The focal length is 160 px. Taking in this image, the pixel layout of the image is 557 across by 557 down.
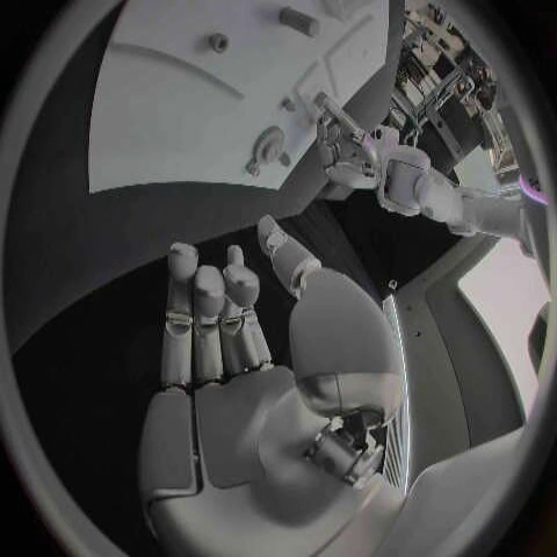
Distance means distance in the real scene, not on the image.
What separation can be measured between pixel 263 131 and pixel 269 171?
0.104 m

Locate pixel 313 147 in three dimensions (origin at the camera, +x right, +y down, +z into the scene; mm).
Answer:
(105, -273, 350)

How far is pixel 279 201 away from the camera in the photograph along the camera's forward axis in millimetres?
493

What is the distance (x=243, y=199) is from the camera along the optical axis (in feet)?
1.069

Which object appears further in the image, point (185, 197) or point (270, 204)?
point (270, 204)

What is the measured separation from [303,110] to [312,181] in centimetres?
38.3

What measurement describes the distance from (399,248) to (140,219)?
3845 millimetres

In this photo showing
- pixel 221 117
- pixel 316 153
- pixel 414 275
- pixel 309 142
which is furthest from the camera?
pixel 414 275

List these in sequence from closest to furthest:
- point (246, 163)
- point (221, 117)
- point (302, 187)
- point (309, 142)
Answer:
1. point (221, 117)
2. point (246, 163)
3. point (309, 142)
4. point (302, 187)

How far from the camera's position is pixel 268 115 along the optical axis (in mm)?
178

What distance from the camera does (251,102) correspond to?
144 millimetres

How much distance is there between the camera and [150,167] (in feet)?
0.392

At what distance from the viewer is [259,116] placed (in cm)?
17.0

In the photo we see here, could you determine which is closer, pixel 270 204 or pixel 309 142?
pixel 309 142

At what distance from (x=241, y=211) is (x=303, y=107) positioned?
0.763 feet

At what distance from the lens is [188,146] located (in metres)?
0.138

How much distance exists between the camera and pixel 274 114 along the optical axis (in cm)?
18.2

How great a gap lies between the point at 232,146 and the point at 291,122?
11.6 cm

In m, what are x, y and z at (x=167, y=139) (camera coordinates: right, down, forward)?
(-0.107, -0.112, 0.113)

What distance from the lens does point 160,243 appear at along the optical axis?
0.730 ft

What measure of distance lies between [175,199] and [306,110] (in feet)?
0.804

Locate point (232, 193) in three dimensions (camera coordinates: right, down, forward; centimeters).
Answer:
(-7.8, -13.1, 27.9)

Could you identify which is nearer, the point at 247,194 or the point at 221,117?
the point at 221,117
